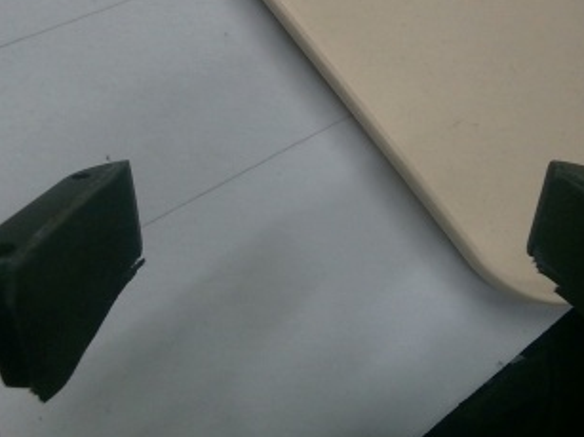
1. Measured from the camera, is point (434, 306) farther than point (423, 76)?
No
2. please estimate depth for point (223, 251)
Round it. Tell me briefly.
Close to 14 cm.
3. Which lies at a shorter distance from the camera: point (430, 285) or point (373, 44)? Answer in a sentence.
The nearer one is point (430, 285).
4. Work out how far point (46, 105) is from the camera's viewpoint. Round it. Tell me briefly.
About 15 cm.
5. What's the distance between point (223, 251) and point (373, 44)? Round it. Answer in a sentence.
I get 10 cm.
